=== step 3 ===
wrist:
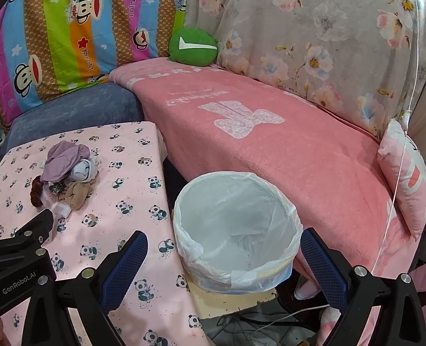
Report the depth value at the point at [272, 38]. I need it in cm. 81.2
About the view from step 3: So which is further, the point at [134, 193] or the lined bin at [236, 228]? lined bin at [236, 228]
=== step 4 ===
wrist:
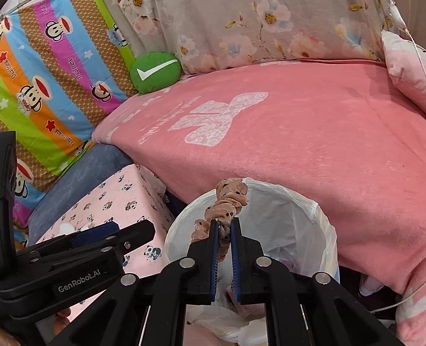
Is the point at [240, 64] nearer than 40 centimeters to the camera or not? No.
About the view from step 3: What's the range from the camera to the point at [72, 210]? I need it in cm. 30.9
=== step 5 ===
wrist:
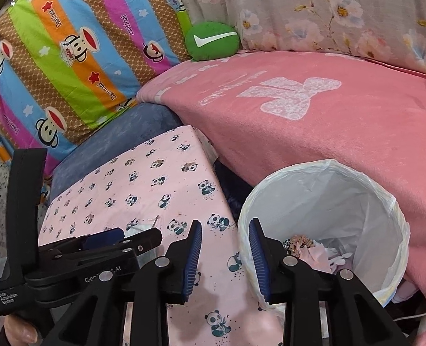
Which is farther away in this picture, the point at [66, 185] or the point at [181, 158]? point at [66, 185]
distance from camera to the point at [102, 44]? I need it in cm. 71.8
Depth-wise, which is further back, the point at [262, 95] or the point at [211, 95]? point at [211, 95]
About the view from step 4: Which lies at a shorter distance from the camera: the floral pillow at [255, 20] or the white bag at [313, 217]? white bag
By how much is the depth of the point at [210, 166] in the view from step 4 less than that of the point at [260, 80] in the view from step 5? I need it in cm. 16.4
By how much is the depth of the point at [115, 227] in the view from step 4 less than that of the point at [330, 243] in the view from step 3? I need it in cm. 14.8
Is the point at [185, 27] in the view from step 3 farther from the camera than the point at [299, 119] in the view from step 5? Yes.
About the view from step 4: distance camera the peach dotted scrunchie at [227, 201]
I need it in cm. 13.4
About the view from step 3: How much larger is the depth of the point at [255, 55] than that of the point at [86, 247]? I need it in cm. 70.1
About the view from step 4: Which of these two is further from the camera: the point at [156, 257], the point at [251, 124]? point at [251, 124]
